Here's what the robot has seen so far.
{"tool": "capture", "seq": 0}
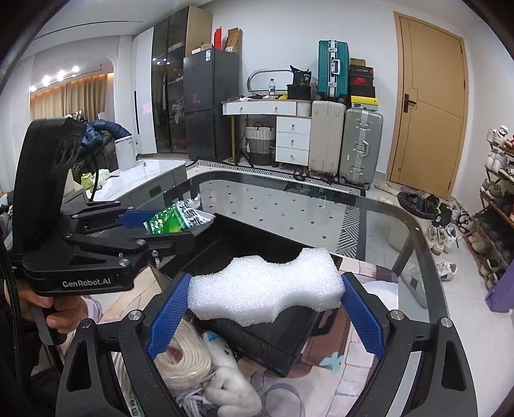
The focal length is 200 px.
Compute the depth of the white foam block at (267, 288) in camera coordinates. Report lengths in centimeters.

In this image, the depth of the white foam block at (267, 288) is roughly 10.6 cm.

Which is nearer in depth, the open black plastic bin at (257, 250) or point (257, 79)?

Of the two, the open black plastic bin at (257, 250) and point (257, 79), the one nearest the camera is the open black plastic bin at (257, 250).

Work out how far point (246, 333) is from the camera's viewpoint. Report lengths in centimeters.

The range from the camera to point (246, 333) is 13.0 cm.

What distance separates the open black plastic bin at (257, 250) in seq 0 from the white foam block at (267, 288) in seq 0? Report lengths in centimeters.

distance from the open black plastic bin at (257, 250) in seq 0 to the white foam block at (267, 288) in seq 0 is roughly 14.5 cm

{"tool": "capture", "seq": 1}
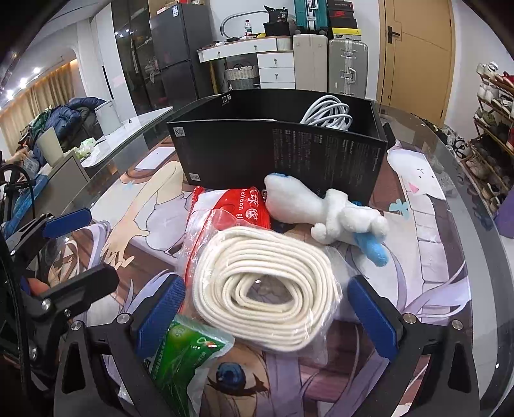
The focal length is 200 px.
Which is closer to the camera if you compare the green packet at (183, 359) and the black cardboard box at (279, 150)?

Between the black cardboard box at (279, 150) and the green packet at (183, 359), the nearer to the camera turns out to be the green packet.

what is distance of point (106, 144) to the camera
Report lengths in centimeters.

Point (106, 144) appears at a camera distance of 70.7 cm.

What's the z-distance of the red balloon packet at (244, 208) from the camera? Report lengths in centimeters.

The red balloon packet at (244, 208) appears at a camera distance of 13.4 cm.

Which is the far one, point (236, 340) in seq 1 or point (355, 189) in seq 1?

Between point (236, 340) in seq 1 and point (355, 189) in seq 1, the object deeper in the scene is point (355, 189) in seq 1.

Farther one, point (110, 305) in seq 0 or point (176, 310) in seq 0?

Out of point (110, 305) in seq 0 and point (176, 310) in seq 0, the one further from the camera is point (110, 305) in seq 0.

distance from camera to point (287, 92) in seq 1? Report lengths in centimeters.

From the lens, point (287, 92) in seq 1 is about 19.1 cm away.

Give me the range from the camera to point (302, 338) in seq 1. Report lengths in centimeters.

Point (302, 338) in seq 1 has a depth from the camera of 8.2 cm.

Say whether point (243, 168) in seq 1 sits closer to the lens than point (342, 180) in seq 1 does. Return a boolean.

False

